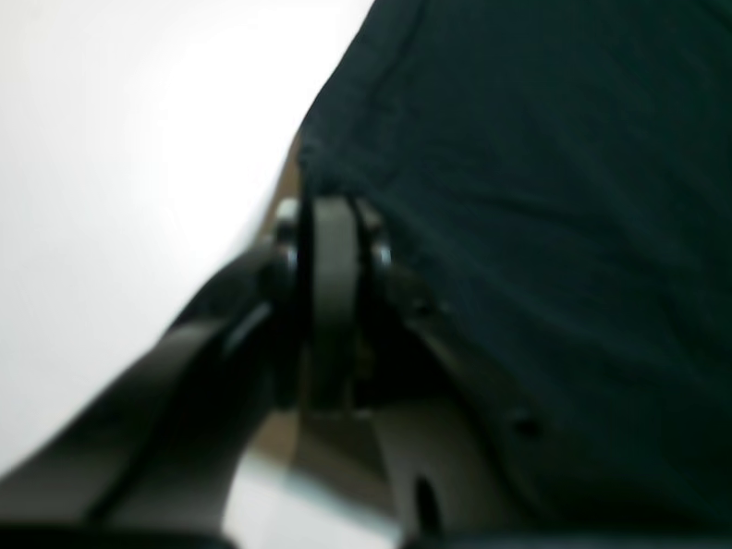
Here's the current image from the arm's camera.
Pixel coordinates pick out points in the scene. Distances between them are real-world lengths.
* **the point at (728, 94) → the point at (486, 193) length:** 8.2 in
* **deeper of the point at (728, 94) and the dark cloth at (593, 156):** the point at (728, 94)
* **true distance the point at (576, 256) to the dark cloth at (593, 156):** 2.4 in
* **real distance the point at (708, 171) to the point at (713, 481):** 6.8 in
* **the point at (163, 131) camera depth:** 7.5 in
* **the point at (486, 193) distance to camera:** 9.8 in
